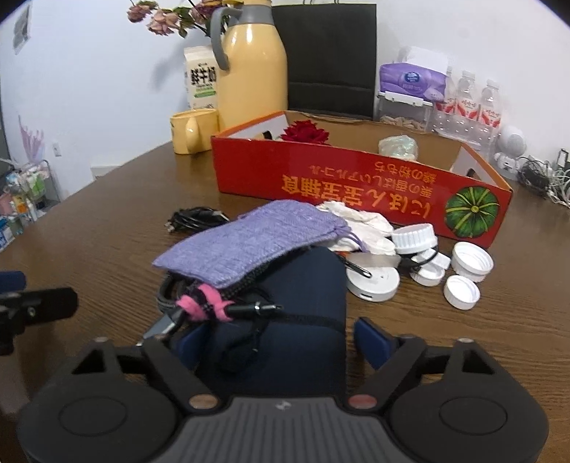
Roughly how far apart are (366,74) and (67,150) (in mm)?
1499

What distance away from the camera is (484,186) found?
0.20 m

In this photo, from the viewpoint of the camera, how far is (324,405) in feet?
0.17

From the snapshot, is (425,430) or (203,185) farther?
(203,185)

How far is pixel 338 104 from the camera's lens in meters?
0.54

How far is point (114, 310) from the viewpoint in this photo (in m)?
0.17

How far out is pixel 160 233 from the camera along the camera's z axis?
0.843ft

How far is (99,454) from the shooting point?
0.03 meters

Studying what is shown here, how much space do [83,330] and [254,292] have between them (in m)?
0.14

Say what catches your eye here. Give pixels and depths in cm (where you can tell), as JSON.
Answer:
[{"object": "round white disc", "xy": [375, 283], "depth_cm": 18.3}, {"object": "purple woven bag", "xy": [243, 246]}, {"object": "dark navy pouch", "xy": [302, 309], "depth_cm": 12.8}, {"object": "red rose", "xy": [305, 132], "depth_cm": 30.7}, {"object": "open red cardboard box", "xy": [356, 184], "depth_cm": 26.0}, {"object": "pink tie", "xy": [207, 305]}]

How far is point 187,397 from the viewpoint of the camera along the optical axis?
0.05 metres

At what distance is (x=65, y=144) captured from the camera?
107.2cm

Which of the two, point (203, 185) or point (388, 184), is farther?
point (203, 185)

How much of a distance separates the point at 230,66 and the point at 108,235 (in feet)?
1.17

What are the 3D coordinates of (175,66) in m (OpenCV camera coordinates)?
(-0.348, -0.545, 0.709)

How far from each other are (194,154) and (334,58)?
35.6 centimetres

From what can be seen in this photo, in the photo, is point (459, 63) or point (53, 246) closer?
point (53, 246)

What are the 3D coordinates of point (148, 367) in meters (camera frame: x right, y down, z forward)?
(-0.044, 0.042, 0.071)
